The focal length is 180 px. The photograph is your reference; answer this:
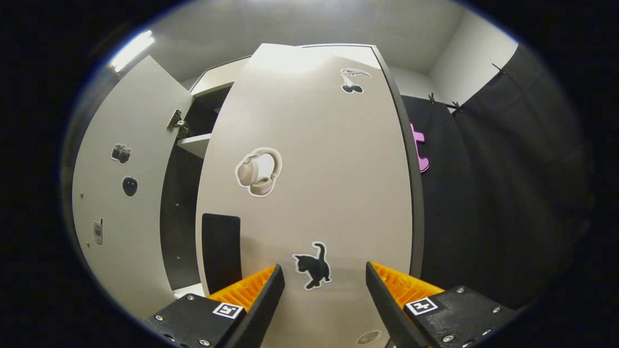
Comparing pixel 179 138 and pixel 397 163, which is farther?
pixel 179 138

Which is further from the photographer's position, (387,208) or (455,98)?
(455,98)

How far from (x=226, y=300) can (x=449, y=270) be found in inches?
31.86

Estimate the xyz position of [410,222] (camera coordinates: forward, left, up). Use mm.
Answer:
(191, -130, -70)

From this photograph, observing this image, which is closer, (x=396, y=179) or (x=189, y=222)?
(x=396, y=179)

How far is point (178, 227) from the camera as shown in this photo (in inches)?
13.68

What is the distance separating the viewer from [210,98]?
16.63 inches

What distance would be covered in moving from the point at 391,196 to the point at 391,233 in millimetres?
54

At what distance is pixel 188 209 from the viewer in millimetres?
398

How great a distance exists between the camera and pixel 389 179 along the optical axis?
0.695 ft

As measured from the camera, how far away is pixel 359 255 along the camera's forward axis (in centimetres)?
18.2

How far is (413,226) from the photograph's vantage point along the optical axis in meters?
0.189

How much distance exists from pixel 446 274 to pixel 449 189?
42.8 cm

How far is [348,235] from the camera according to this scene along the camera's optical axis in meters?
0.191

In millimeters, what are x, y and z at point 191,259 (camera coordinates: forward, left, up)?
(360, 346, -267)

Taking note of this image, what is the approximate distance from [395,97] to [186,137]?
509 mm

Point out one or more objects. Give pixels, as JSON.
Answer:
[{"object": "cat sticker", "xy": [313, 265]}]

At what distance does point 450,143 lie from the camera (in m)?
0.674
